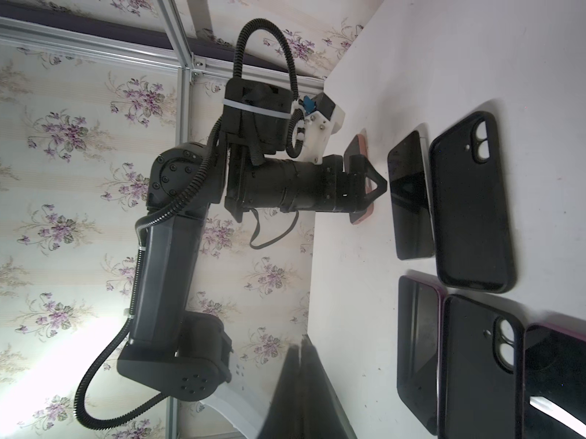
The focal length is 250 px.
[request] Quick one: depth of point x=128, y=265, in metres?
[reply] approx. 0.699 metres
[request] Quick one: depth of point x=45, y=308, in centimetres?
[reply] approx. 65.7 centimetres
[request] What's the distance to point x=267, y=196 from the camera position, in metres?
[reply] approx. 0.276 metres
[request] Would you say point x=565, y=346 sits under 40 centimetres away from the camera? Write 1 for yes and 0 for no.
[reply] 1
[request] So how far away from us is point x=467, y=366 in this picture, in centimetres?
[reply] approx. 22.7 centimetres
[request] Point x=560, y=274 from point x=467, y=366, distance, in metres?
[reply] approx. 0.113 metres
